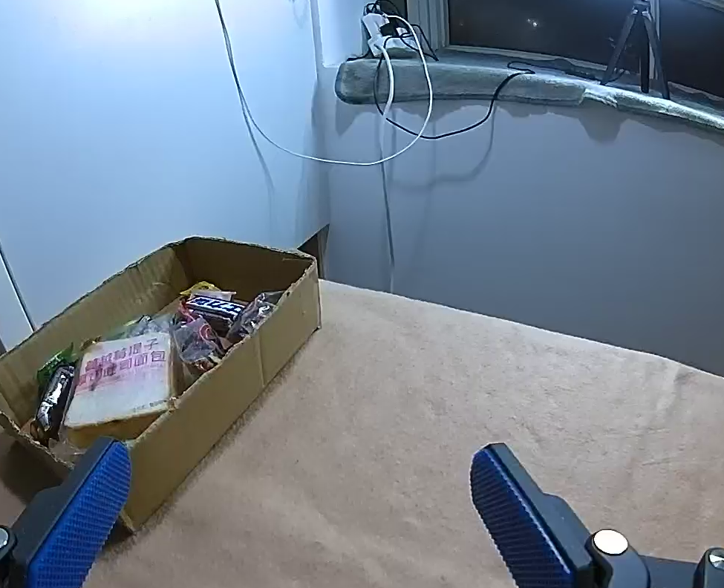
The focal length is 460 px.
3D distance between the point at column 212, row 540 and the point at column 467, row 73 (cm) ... 71.1
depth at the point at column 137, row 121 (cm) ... 43.9
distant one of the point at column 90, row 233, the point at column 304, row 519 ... point at column 90, row 233
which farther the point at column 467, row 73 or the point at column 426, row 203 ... point at column 426, row 203
